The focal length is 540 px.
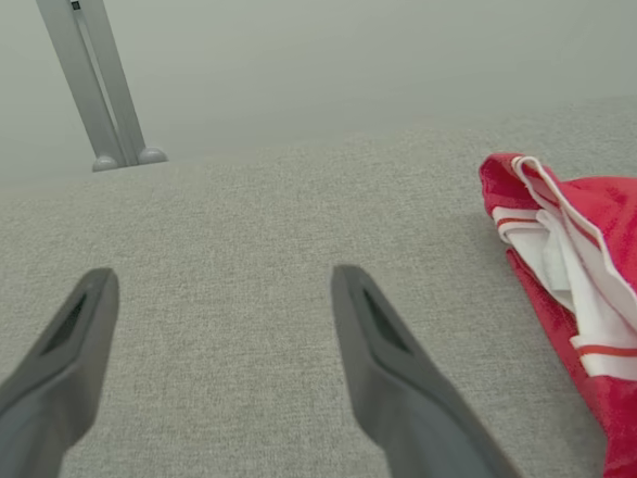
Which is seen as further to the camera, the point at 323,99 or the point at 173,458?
the point at 323,99

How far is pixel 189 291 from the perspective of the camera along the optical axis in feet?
0.947

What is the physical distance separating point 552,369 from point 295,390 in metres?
0.106

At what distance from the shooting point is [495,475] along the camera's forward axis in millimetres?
71

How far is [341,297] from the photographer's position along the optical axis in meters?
0.106

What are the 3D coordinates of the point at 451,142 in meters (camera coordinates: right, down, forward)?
(0.092, -0.069, 0.413)

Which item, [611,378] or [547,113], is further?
[547,113]

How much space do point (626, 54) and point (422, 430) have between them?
78.9cm

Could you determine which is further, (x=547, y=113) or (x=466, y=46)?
(x=466, y=46)

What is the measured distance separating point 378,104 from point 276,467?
0.593 metres

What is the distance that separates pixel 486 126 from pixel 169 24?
40.4 centimetres

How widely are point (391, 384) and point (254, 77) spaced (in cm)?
65.3

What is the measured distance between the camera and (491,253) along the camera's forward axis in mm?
304

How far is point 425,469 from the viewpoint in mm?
73

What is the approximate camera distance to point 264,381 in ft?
0.791

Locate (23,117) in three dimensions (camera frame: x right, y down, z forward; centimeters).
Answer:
(-40.6, -16.9, 67.8)

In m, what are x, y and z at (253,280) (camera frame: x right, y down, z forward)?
(-0.036, 0.023, 0.294)

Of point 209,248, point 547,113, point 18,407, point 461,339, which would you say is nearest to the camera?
point 18,407

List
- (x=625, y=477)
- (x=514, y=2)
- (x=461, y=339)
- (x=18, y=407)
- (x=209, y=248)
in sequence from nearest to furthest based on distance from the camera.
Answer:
(x=18, y=407)
(x=625, y=477)
(x=461, y=339)
(x=209, y=248)
(x=514, y=2)

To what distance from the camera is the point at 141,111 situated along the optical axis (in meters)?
0.699

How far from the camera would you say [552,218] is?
0.869 feet

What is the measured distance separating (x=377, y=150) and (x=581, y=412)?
23.5 cm

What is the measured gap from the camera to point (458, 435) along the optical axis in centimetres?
7.6
